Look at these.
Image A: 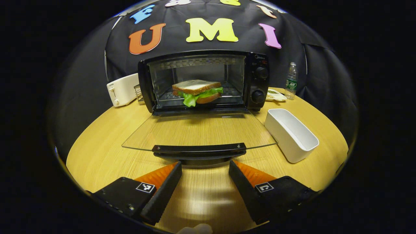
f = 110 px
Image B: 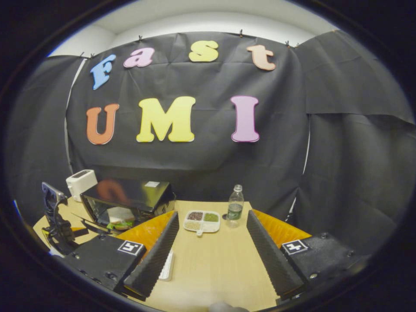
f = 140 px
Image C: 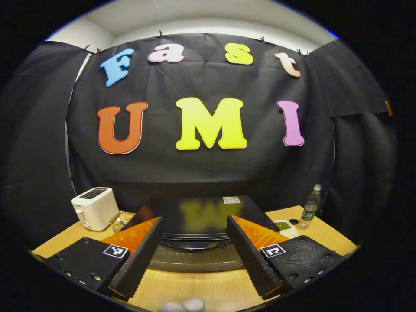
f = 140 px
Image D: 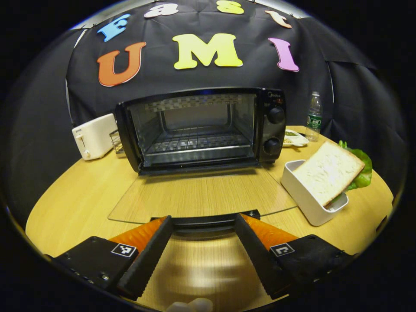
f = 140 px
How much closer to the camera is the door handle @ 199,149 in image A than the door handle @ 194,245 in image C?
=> 5.8 centimetres
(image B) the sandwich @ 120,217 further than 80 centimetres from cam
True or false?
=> False
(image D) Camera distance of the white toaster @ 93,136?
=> Roughly 37.6 centimetres
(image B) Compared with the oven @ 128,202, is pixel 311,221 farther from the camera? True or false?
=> True
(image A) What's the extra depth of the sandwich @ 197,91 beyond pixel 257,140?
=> Roughly 3.1 centimetres
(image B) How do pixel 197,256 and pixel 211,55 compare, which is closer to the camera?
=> Pixel 197,256
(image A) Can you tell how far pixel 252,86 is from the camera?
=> Roughly 23.5 centimetres
